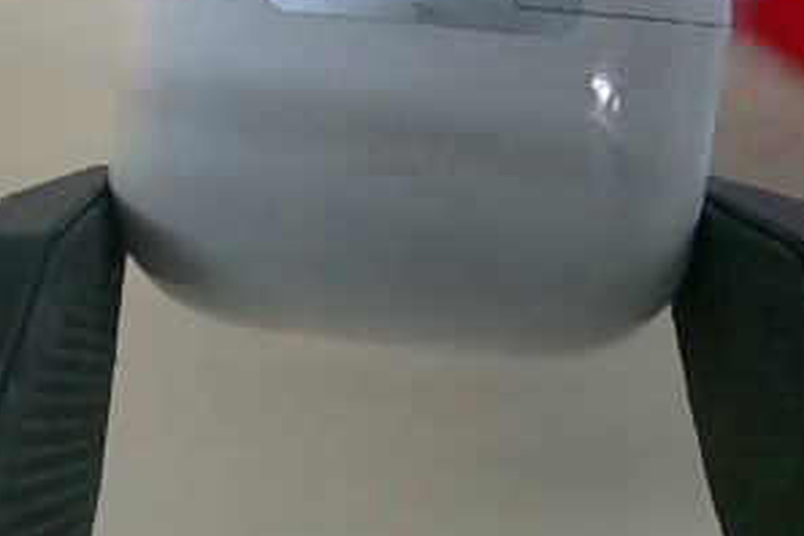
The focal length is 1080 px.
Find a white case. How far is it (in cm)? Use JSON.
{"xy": [429, 71], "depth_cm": 8.6}
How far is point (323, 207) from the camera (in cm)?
8.8
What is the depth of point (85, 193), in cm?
9.2
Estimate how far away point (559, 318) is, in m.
0.088
